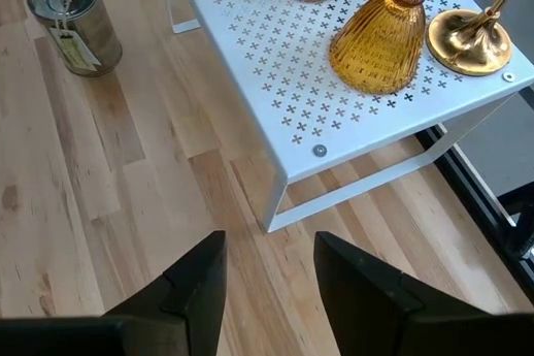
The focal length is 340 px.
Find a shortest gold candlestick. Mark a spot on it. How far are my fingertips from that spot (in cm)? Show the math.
Where the fingertips would meet: at (277, 245), depth ≈ 10.9 cm
Shortest gold candlestick: at (470, 45), depth ≈ 25.7 cm
Ahead = object depth − fingertip depth = 25.7 − 10.9 = 14.8 cm
Right of the fingertips ≈ 16.4 cm
Down from the fingertips ≈ -12.8 cm
Distance = √(ahead² + right² + down²) = √(14.8² + 16.4² + (-12.8)²) = 25.5 cm
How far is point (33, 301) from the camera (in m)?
0.330
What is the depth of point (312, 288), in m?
0.348
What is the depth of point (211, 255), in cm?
8.5
